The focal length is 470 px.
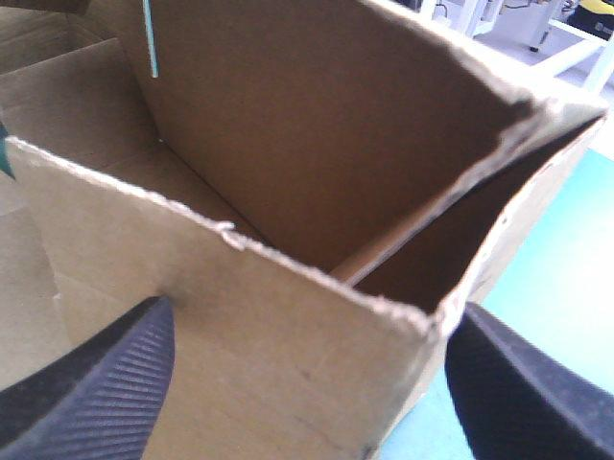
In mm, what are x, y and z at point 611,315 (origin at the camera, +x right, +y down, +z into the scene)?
(225, 80, 352)

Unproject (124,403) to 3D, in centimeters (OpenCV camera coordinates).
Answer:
(-3.5, 3.8, 9.3)

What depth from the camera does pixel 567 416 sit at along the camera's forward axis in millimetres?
72

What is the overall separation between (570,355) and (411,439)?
13.6 centimetres

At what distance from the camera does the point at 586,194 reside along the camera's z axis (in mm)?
459

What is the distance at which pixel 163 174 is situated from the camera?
37.1 cm

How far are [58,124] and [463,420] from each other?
0.330 metres

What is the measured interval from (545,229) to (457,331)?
34.5 centimetres

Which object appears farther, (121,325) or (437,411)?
(437,411)

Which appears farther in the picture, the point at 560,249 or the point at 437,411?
the point at 560,249

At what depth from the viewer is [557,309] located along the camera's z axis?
35.0 cm

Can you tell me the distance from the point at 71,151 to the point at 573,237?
1.354ft

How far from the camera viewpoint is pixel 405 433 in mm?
266

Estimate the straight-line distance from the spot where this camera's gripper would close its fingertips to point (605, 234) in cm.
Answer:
39.5

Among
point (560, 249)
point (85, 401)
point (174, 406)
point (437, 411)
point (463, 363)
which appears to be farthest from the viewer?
point (560, 249)

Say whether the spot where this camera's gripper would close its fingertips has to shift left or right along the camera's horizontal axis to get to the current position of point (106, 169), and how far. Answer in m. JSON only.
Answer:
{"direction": "left", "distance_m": 0.158}

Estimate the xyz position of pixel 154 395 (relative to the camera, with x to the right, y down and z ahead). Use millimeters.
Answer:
(-35, 43, 109)

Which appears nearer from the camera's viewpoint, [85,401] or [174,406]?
[85,401]

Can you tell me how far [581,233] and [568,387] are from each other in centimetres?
38.7

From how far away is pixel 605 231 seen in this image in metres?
0.422

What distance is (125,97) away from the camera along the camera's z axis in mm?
366

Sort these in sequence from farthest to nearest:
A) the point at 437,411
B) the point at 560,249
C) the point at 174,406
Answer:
the point at 560,249
the point at 437,411
the point at 174,406

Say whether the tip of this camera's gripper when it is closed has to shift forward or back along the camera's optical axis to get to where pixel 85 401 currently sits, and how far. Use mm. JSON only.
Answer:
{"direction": "back", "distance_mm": 45}

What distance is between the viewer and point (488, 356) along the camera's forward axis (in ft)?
0.322

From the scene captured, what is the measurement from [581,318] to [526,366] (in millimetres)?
307

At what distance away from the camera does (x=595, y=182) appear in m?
0.474

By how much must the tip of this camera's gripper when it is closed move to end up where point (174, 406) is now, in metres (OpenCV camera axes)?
(-0.045, 0.034, 0.037)
